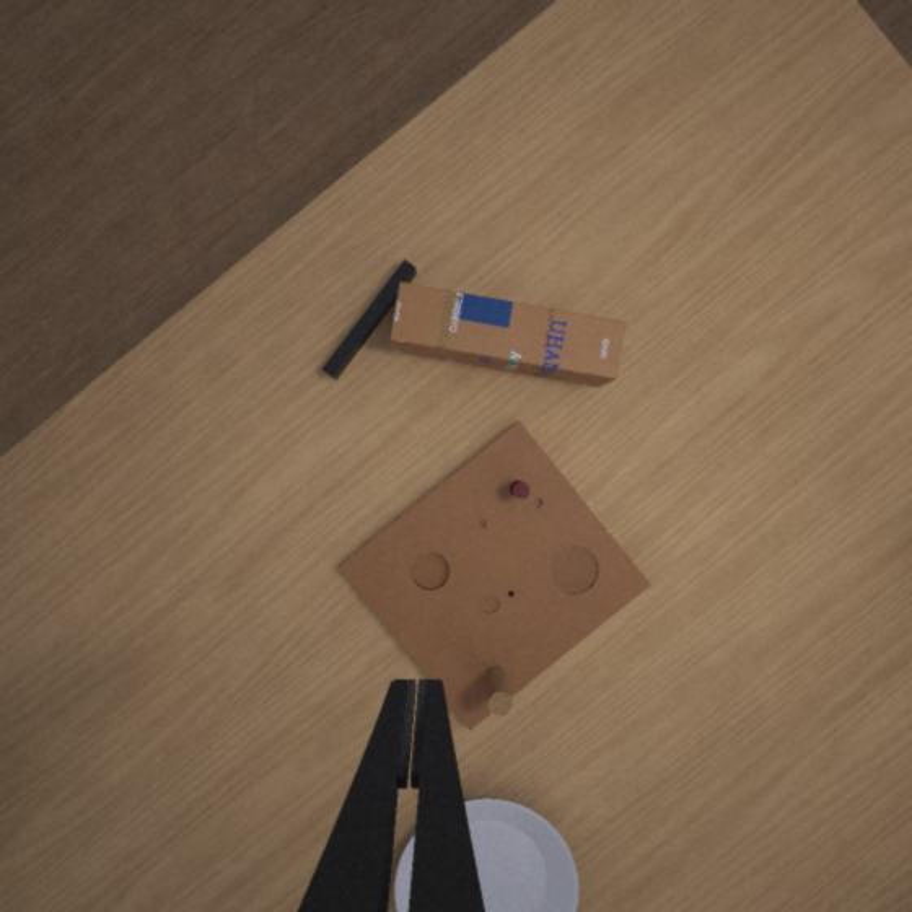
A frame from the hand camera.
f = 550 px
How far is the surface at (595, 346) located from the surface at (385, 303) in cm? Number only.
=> 16.9
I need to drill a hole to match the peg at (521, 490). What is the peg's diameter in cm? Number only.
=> 1.3
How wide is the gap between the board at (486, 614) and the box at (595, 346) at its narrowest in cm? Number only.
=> 3.9
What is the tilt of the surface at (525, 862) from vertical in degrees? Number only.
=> 90
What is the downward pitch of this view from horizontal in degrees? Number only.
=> 89
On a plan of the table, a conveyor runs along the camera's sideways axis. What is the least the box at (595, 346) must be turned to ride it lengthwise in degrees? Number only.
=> 10
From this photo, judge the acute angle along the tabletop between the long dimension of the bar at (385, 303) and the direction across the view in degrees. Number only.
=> 53
